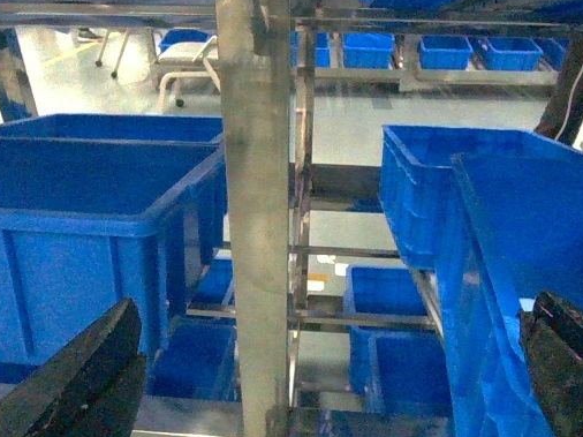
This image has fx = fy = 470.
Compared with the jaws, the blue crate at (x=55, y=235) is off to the left.
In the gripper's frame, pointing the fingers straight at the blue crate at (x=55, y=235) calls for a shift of 21.8 cm left and 15.8 cm down.
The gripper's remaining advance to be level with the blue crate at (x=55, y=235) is 26.8 cm.
